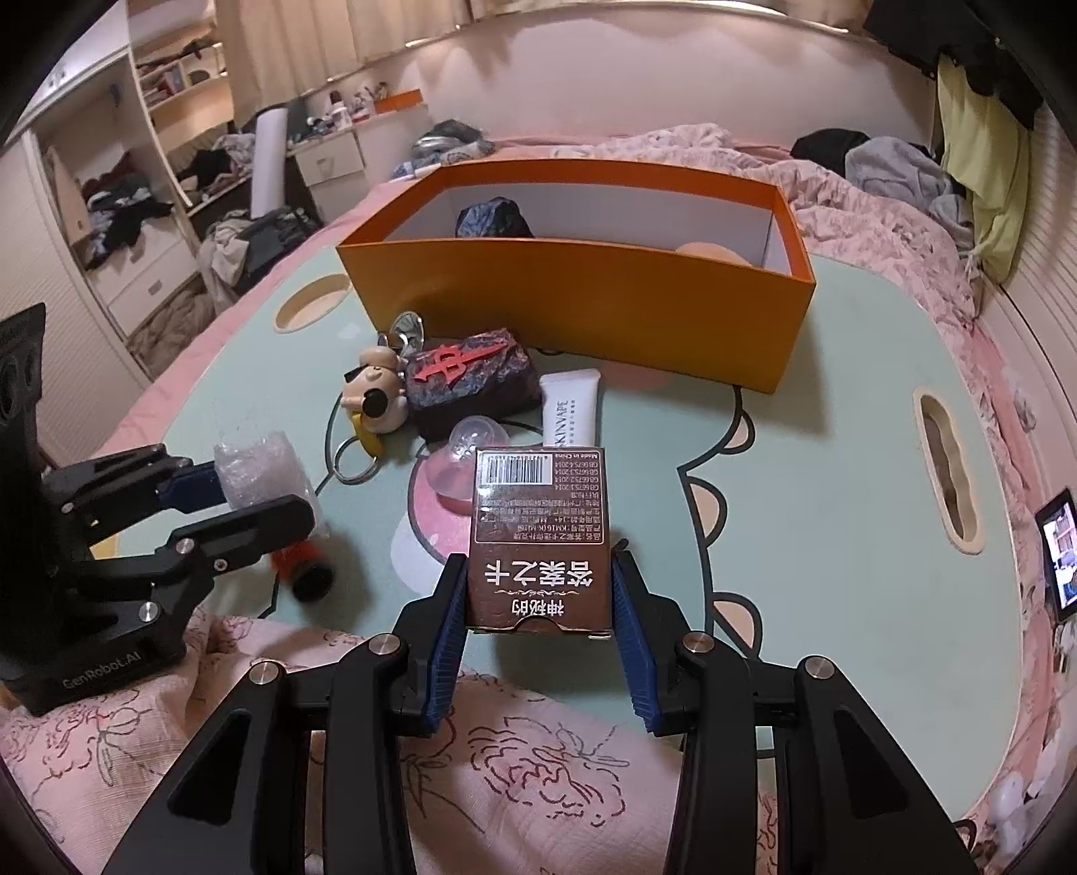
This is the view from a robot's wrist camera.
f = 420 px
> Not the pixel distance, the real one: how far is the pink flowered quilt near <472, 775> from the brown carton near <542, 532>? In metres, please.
That's roughly 0.068 meters.
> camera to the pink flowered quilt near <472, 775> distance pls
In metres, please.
Looks like 0.079 meters.
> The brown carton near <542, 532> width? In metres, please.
Around 0.039 meters, I'd say.
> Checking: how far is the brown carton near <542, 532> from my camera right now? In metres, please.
Looks like 0.112 meters.
